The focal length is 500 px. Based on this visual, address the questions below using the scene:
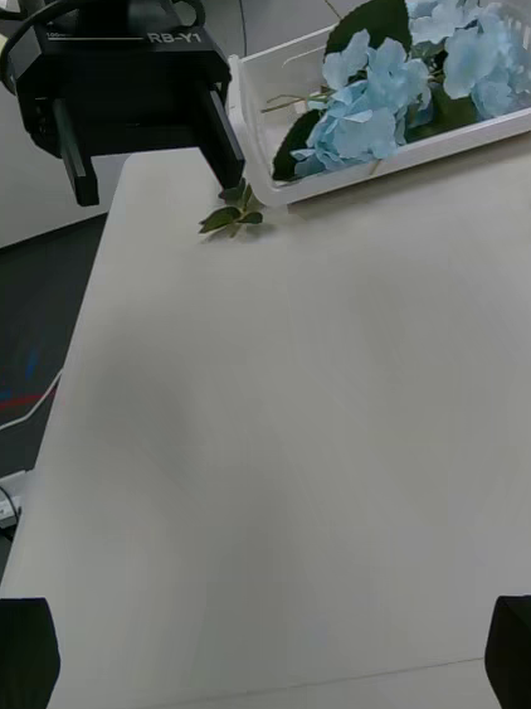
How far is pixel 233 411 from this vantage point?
41.8 centimetres

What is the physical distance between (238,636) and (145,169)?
76.2 centimetres

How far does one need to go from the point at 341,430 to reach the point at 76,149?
0.255 meters

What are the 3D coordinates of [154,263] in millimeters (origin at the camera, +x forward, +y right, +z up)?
(623, -140, 114)

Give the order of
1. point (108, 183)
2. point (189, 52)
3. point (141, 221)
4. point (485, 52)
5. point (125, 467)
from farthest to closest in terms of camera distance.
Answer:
1. point (108, 183)
2. point (141, 221)
3. point (485, 52)
4. point (125, 467)
5. point (189, 52)

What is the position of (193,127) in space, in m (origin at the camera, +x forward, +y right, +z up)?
(0.317, -0.046, 0.144)

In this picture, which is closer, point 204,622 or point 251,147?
point 204,622

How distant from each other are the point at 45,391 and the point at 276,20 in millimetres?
1752

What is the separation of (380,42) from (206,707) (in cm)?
64.0

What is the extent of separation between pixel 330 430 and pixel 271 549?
10.0cm

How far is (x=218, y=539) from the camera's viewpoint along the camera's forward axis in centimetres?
34.2

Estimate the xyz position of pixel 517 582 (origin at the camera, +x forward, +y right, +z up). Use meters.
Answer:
(0.271, 0.141, -0.127)

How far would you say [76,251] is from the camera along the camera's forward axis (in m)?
2.426

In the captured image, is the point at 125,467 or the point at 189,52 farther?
the point at 125,467

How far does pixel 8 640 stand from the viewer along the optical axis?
0.291 feet

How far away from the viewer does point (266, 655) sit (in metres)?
0.282

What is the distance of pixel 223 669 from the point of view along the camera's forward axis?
0.932 ft

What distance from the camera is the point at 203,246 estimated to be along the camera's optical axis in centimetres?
61.7

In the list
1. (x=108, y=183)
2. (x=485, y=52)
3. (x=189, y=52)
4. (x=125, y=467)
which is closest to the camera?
(x=189, y=52)

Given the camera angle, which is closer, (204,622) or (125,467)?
(204,622)

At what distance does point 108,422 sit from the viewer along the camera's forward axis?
453 mm

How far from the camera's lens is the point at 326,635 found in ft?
0.922

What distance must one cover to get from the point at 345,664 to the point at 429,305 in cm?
29.0
